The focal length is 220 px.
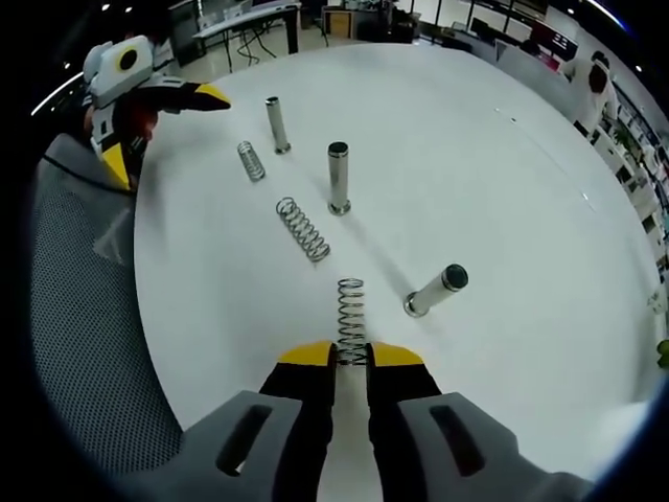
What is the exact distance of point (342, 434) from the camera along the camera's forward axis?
3.81 inches

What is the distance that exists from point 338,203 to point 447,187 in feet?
0.343

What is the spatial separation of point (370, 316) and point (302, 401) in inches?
3.12

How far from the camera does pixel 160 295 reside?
0.443 feet

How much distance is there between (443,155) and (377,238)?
13.2 cm

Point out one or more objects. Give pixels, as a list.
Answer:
- grey mesh chair seat [94, 314]

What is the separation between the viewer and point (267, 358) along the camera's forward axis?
119 mm

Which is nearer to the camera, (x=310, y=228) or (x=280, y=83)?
(x=310, y=228)

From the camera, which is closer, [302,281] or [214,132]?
[302,281]

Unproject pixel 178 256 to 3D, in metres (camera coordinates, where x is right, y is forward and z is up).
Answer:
(-0.140, 0.151, -0.007)

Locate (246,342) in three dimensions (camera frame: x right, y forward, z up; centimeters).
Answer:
(-6.2, 12.3, -6.0)

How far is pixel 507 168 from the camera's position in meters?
0.202

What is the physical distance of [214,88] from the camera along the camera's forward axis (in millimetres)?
173

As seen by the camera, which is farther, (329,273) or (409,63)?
(409,63)

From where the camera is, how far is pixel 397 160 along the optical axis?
0.643 feet

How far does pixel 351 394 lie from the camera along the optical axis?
0.109 meters

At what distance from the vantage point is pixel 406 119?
0.769ft

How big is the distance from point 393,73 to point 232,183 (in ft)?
1.229
